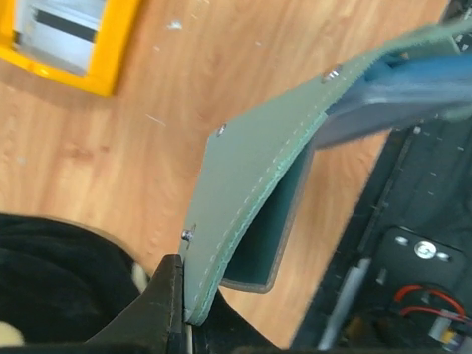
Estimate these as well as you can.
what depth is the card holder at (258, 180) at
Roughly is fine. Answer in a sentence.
From the lens, the card holder at (258, 180) is about 0.09 metres away.

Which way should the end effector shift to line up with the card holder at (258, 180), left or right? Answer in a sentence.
Relative to my fingers, the card holder at (258, 180) is on my right.

